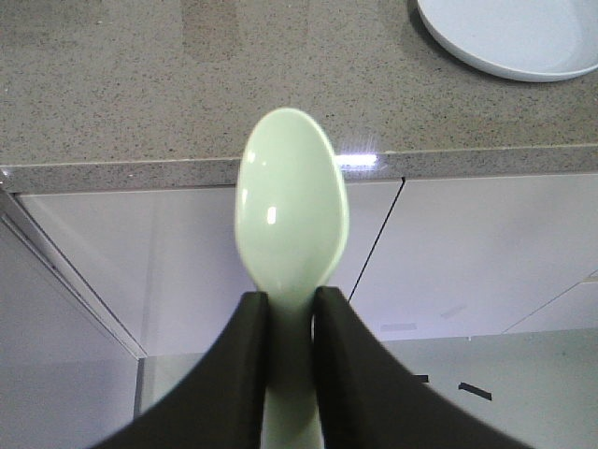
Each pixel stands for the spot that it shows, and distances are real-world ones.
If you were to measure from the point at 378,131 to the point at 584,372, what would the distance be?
3.653 feet

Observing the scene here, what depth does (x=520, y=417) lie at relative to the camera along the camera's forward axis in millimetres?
1116

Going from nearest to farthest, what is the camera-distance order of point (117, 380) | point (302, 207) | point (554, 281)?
point (302, 207)
point (554, 281)
point (117, 380)

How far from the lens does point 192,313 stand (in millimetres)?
791

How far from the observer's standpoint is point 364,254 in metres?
0.647

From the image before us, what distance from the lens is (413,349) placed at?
1.182 m

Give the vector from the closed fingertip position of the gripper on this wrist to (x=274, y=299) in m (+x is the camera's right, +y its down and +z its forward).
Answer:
(-0.004, -0.005, -0.002)

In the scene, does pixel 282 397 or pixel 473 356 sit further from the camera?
pixel 473 356

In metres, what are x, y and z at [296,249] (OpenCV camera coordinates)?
(0.002, 0.012, 0.124)

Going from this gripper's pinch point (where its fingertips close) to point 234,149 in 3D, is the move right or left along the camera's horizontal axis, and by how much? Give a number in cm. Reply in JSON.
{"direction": "left", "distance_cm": 4.9}

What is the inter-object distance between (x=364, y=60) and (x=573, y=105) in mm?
215

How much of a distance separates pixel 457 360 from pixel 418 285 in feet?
1.756

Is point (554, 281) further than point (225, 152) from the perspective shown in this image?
Yes

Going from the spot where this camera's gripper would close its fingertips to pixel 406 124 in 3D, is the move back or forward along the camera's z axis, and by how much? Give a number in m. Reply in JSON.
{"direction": "forward", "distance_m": 0.328}

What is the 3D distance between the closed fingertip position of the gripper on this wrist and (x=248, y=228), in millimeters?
27

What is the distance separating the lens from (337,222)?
0.406 ft

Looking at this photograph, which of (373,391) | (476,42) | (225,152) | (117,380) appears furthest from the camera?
(117,380)

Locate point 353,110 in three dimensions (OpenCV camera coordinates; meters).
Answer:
(0.065, -0.092, 0.455)

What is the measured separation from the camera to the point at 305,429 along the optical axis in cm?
11.2

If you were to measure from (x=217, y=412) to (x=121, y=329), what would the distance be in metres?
0.838

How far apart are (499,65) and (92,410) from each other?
72.3cm

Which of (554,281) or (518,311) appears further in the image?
(518,311)

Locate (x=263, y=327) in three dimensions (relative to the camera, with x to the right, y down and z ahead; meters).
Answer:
(-0.005, 0.026, 0.097)

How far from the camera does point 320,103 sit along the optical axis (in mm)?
459

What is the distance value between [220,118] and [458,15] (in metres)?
0.301

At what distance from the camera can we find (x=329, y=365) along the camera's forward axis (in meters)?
0.093

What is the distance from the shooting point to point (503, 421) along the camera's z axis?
111.0cm
